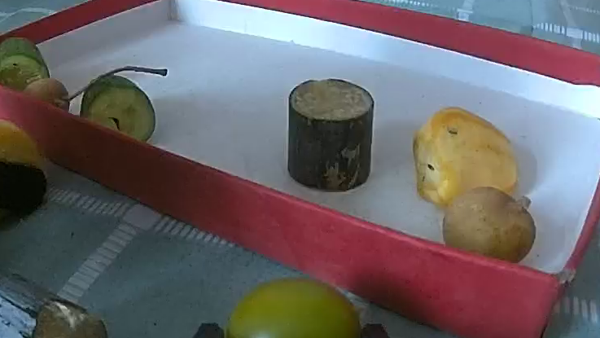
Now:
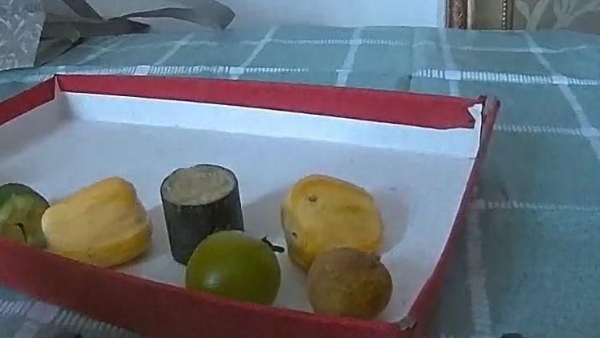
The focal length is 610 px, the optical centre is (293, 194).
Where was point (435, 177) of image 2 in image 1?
[568, 132]
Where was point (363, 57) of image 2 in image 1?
[483, 1]
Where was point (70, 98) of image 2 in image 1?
[178, 1]
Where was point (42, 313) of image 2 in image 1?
[141, 217]
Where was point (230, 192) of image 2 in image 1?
[366, 112]
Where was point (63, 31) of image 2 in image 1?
out of view
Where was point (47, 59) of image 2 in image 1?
out of view
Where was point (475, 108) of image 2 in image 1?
out of view
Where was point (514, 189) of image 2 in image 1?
out of view
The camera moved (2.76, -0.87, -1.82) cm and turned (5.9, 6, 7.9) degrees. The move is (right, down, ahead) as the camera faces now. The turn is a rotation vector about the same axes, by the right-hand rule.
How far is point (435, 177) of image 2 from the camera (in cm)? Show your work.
Match in image 1: (568, 132)
Lens distortion: too large to triangulate
Depth: about 31.7 cm
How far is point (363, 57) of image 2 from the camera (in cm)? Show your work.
Match in image 1: (483, 1)
Lens distortion: too large to triangulate
Depth: about 54.0 cm
